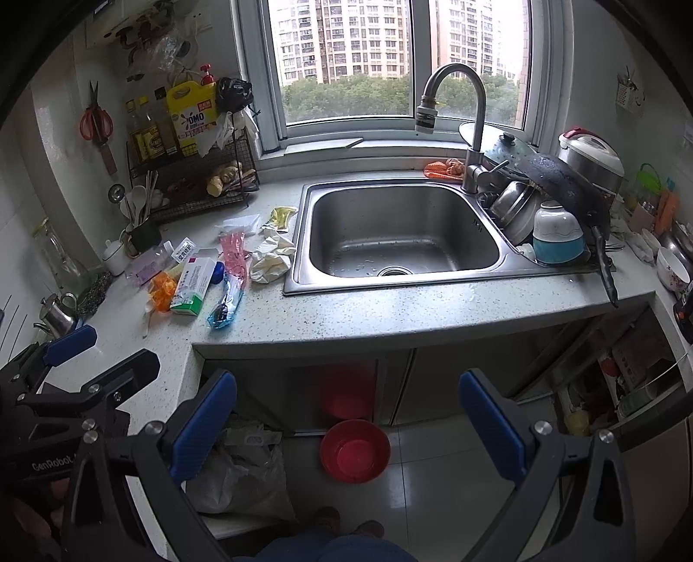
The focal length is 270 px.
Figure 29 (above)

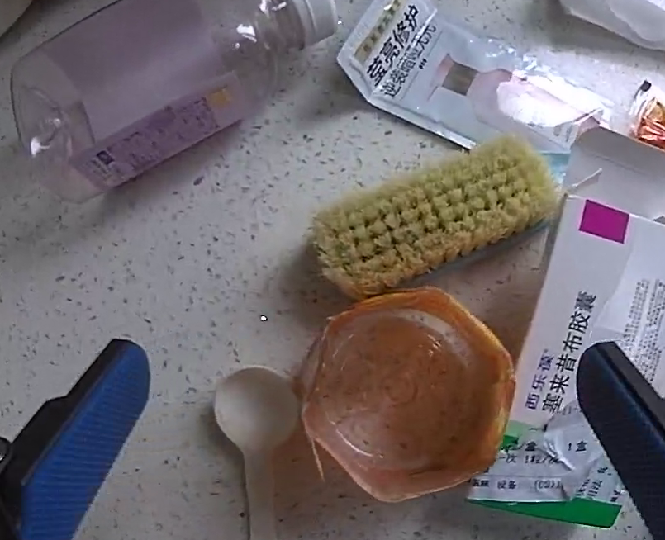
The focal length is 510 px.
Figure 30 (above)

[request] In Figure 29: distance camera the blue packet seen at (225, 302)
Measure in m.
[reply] I'd say 0.401m.
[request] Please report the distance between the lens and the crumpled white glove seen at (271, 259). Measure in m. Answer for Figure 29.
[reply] Depth: 0.441m.
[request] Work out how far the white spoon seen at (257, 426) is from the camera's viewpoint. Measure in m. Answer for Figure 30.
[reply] 0.177m.
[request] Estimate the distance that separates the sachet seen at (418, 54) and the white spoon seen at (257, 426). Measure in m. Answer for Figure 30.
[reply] They're about 0.171m apart.
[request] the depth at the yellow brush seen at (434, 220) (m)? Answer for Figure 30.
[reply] The yellow brush seen at (434, 220) sits about 0.170m away.
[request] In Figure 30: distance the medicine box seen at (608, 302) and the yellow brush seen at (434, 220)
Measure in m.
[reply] About 0.066m, straight-line.
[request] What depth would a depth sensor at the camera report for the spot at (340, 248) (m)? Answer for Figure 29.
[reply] Its depth is about 0.791m.
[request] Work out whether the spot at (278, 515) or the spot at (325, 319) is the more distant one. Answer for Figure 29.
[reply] I think the spot at (278, 515).
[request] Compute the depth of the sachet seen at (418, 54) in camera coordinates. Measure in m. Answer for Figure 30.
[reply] Roughly 0.211m from the viewpoint.
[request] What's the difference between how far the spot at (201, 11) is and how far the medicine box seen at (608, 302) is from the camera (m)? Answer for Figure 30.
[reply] 0.024m behind.
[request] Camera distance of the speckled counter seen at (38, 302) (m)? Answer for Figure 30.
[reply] It's roughly 0.198m from the lens.
